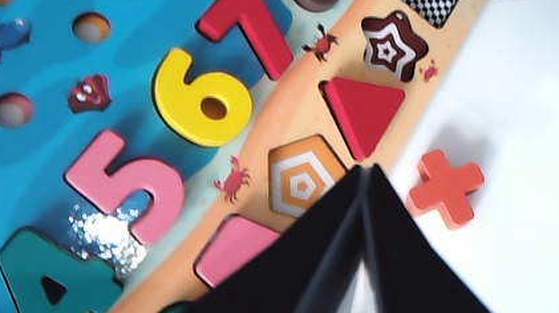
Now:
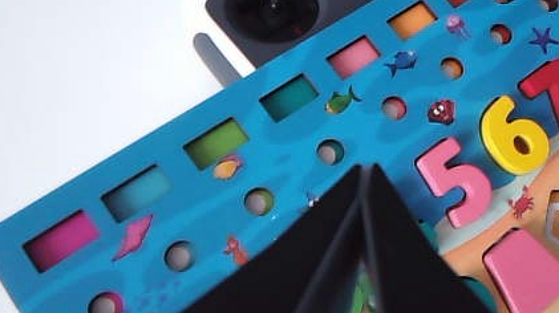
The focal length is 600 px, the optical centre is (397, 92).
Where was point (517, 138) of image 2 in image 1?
[205, 101]
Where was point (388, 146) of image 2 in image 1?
[17, 167]
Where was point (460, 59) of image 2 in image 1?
[101, 11]
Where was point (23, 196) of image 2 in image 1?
out of view
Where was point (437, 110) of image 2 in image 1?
[82, 94]
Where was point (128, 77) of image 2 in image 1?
out of view
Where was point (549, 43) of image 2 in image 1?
out of view
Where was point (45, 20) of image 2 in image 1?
out of view
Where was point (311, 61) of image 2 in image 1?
out of view
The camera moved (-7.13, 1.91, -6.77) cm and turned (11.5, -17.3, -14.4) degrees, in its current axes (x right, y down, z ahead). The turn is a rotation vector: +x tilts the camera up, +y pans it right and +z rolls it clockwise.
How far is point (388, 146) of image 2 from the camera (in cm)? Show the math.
In image 1: (17, 167)
Lens distortion: small
With the camera's turn undone = (17, 167) rotated by (-11.5, 17.3, 14.4) degrees = (208, 208)
Parallax in x = 208 - 388 = -180 px
Pixels from centre = 208 - 397 = -189 px
Depth = (focal length × move right - pixels from centre × move ahead) / parallax = (600 × (-7.13) - (-189) × (-6.77)) / (-180) = (-4278 - 1279.53) / (-180) = -5557.53 / (-180) = 30.9 cm
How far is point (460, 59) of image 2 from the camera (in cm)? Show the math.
In image 1: (101, 11)
Lens distortion: small
With the camera's turn undone = (101, 11) rotated by (-11.5, 17.3, 14.4) degrees = (315, 91)
Parallax in x = 315 - 460 = -145 px
Pixels from centre = 315 - 397 = -82 px
Depth = (focal length × move right - pixels from centre × move ahead) / parallax = (600 × (-7.13) - (-82) × (-6.77)) / (-145) = (-4278 - 555.14) / (-145) = -4833.14 / (-145) = 33.3 cm
